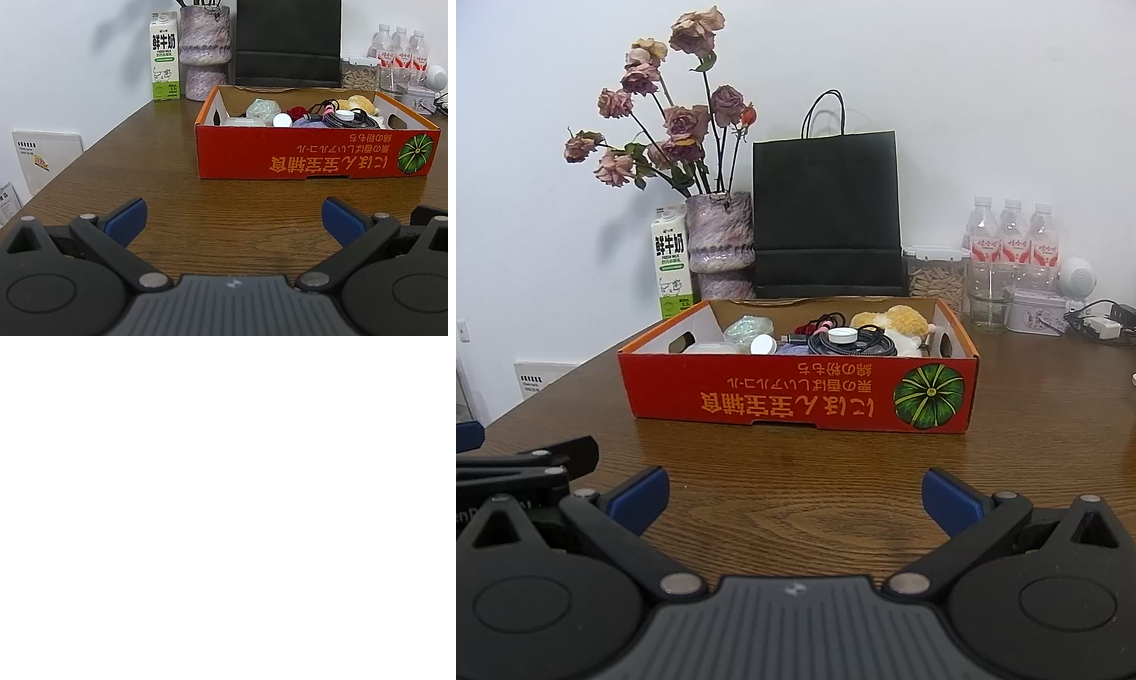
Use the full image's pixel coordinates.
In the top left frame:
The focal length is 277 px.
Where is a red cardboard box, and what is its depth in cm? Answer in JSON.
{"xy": [311, 156], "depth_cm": 31.9}
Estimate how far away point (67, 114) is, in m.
0.884
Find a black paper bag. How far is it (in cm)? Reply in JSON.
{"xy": [288, 30], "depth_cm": 62.0}
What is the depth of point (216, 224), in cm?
26.2
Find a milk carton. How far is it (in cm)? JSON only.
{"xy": [164, 56], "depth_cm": 68.2}
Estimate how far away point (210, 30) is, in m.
0.626
